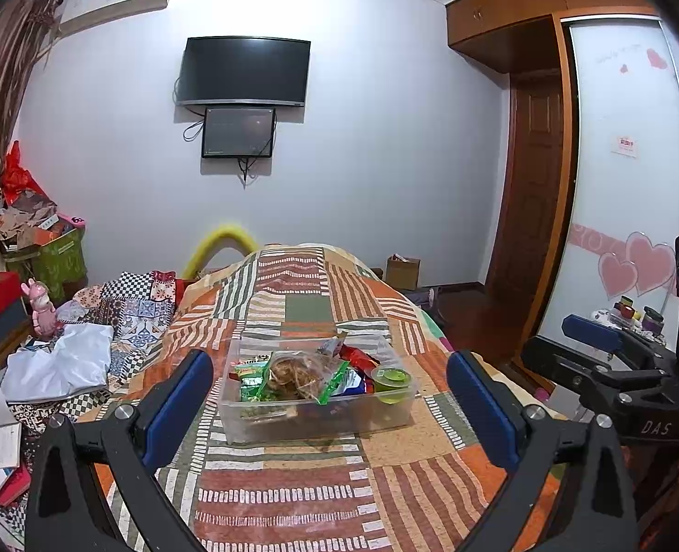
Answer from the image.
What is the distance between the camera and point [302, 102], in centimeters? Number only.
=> 138
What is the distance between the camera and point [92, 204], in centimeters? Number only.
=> 120
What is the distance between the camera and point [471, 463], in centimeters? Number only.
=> 28
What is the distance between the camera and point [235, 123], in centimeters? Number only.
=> 130
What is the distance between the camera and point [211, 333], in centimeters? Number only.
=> 54
